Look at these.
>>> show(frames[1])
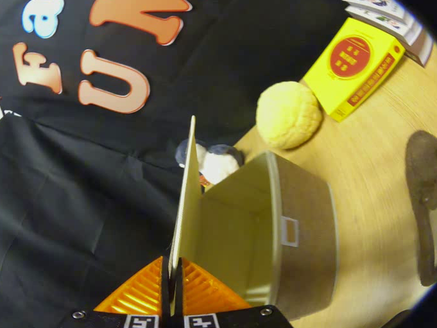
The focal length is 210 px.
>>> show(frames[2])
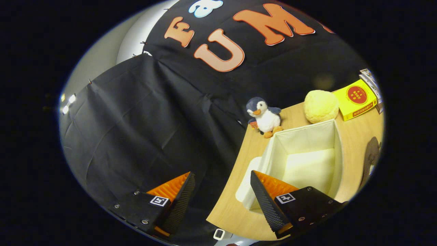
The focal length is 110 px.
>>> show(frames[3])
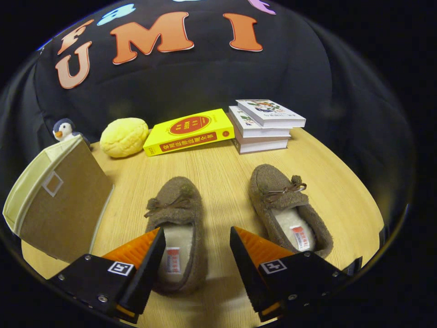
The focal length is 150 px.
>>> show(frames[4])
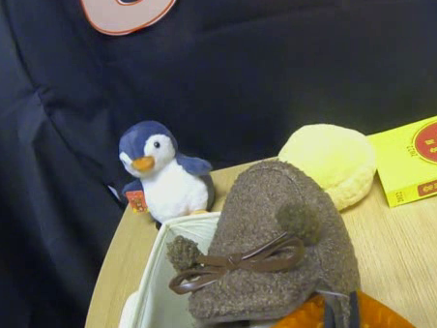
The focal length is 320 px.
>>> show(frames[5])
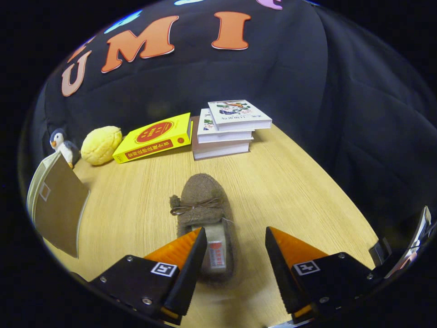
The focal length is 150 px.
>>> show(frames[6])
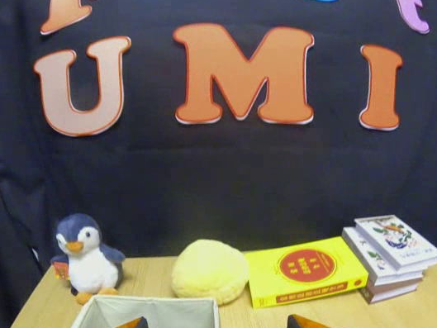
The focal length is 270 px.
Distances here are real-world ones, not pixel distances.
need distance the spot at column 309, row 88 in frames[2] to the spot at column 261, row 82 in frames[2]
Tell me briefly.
It comes to 0.310 m.
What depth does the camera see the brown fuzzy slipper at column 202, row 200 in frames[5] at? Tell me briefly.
Roughly 0.208 m from the viewpoint.
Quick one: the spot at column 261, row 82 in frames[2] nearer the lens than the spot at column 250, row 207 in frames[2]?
no
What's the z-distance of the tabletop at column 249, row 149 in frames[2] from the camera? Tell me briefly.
The depth is 0.600 m.
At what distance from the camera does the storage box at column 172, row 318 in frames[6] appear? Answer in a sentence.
The camera is 0.341 m from the storage box at column 172, row 318 in frames[6].
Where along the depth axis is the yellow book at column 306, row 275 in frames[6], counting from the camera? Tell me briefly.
0.526 m.
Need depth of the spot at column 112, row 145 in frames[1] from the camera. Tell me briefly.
Roughly 1.002 m.
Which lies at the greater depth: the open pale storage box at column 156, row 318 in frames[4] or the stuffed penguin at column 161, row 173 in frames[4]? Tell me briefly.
The stuffed penguin is further away.
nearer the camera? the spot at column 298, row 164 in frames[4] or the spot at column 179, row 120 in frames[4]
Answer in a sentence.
The spot at column 298, row 164 in frames[4] is closer to the camera.
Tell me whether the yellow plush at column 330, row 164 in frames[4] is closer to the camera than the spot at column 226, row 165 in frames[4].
yes
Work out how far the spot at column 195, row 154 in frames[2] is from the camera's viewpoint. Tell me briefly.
It's about 0.757 m away.
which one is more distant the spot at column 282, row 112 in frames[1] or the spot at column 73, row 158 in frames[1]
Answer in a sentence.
It would be the spot at column 73, row 158 in frames[1].
